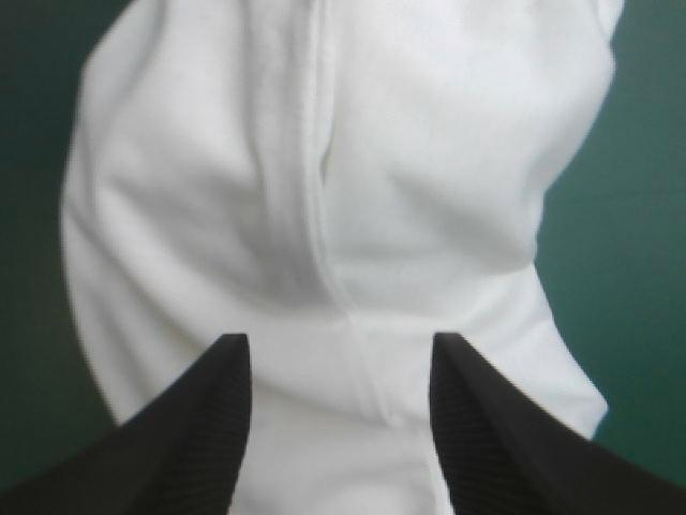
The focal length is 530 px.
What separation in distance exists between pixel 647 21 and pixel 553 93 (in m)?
0.053

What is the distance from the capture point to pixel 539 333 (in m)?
0.203

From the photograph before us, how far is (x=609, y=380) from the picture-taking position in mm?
207

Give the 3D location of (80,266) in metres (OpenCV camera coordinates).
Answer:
(-0.095, 0.013, 0.198)

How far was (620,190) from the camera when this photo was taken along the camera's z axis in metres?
0.201

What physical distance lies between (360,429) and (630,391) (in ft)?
0.347

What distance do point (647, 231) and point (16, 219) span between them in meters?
0.237

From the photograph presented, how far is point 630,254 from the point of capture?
202 millimetres

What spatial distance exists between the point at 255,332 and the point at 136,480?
0.131 metres

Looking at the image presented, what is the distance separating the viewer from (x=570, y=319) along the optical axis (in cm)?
20.5

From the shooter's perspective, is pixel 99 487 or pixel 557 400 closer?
pixel 99 487

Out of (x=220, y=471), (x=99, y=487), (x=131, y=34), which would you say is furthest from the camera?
(x=131, y=34)

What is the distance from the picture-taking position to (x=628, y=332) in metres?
0.205

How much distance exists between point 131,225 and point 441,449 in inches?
5.13

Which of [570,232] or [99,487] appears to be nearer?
[99,487]

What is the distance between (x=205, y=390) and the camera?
0.090m

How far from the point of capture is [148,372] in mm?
198

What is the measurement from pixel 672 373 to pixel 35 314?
0.246 metres

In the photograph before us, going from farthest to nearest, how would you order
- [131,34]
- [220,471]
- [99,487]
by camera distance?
1. [131,34]
2. [220,471]
3. [99,487]

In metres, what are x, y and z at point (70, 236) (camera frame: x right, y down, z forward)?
(-0.099, 0.002, 0.197)

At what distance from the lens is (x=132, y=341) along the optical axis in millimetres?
197

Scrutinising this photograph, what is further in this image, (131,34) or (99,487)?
(131,34)

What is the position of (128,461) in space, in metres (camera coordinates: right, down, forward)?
(-0.027, 0.030, 0.070)
